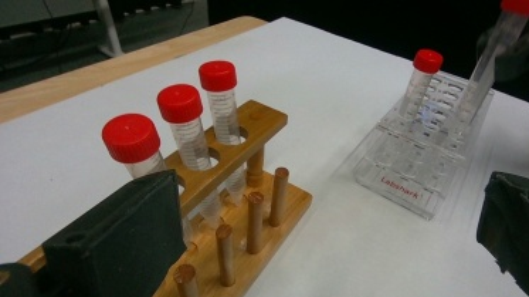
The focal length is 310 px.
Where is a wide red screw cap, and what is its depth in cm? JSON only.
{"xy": [217, 70], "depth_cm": 17.3}
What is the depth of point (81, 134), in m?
0.315
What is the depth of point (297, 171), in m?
0.315
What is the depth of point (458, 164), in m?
0.245
